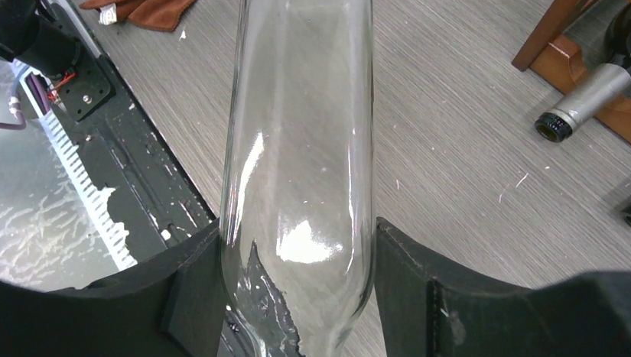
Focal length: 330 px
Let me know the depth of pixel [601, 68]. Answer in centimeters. The image puts pixel [601, 68] at a depth of 27.9 centimeters.
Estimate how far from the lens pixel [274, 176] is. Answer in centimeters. Seen from the camera, pixel [274, 176] lies at a depth of 10.6 centimeters.
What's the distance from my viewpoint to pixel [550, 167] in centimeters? Seen from the camera, pixel [550, 167] lies at a depth of 31.1 centimeters.
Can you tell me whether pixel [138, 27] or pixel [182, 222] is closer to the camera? Weighing pixel [138, 27] against pixel [182, 222] for camera distance, the nearer is pixel [182, 222].
